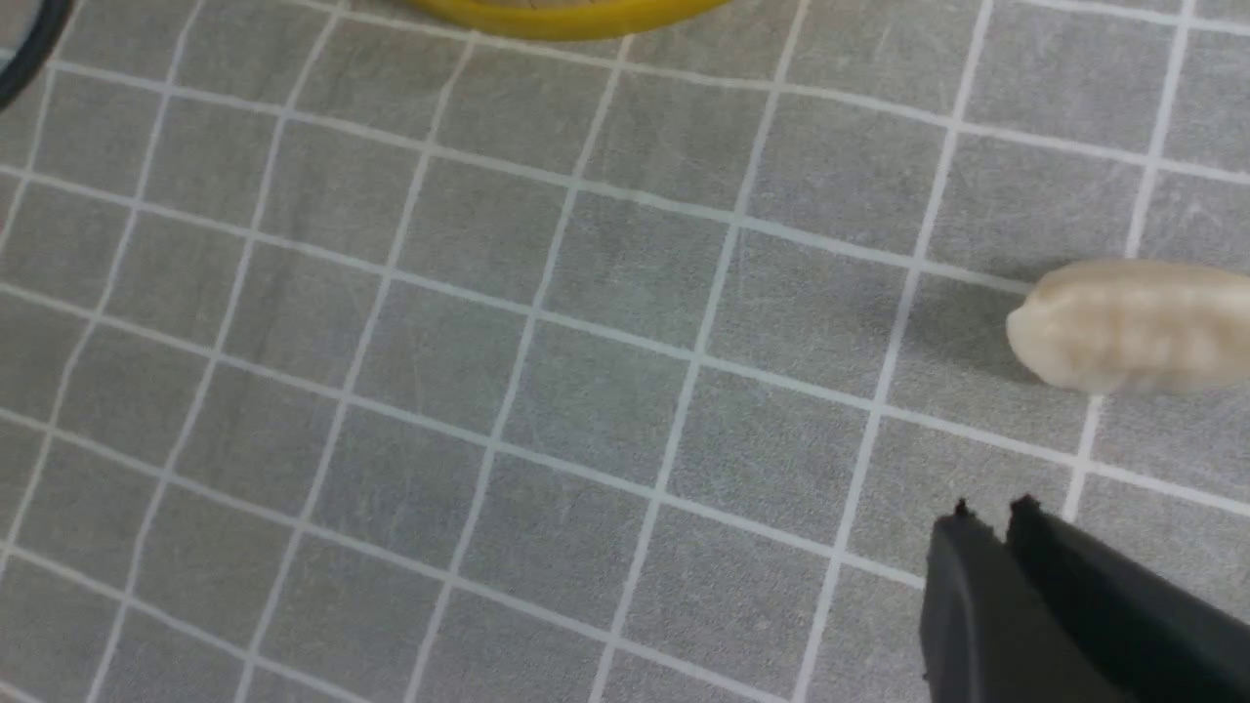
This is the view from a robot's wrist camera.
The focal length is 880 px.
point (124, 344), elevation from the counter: 0.00 m
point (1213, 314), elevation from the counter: 0.02 m
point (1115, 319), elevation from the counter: 0.02 m
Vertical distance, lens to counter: 0.23 m
